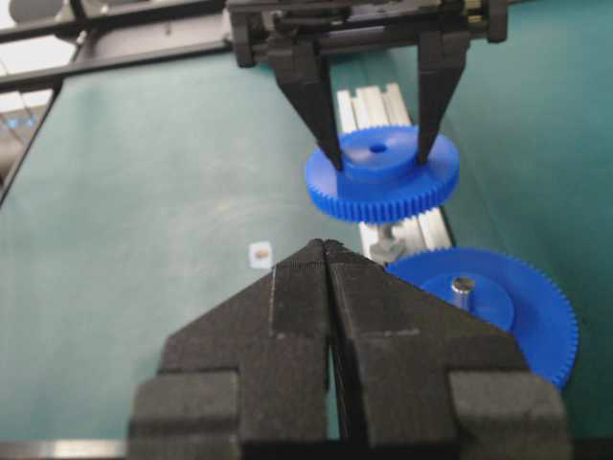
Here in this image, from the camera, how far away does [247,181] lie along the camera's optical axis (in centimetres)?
64.2

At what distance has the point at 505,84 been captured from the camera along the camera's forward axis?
71.0 centimetres

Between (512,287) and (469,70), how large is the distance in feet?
1.391

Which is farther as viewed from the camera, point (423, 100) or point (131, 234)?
point (131, 234)

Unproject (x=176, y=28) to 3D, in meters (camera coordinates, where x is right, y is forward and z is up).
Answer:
(-0.210, 1.038, 0.351)

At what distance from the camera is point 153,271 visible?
0.557m

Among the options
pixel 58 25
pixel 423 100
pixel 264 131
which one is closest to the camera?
pixel 423 100

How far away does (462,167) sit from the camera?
1.974 ft

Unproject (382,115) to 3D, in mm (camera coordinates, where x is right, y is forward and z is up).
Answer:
(83, 643, 128)

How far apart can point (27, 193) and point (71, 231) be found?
11.3cm

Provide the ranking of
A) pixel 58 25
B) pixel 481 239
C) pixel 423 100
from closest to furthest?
pixel 423 100 < pixel 481 239 < pixel 58 25

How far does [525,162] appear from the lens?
59.2 cm

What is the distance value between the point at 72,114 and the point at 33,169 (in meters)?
0.124

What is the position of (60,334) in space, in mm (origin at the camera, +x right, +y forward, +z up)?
(-200, 516, -80)

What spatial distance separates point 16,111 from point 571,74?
4.351 feet

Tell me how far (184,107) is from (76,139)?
13.9cm

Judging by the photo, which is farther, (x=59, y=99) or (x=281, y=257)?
(x=59, y=99)

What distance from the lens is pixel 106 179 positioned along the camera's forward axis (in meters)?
0.690

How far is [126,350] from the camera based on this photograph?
1.609 ft

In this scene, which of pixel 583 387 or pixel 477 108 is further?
pixel 477 108

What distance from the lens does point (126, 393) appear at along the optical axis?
458mm

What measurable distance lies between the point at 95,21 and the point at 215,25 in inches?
9.22

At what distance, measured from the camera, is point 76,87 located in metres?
0.889
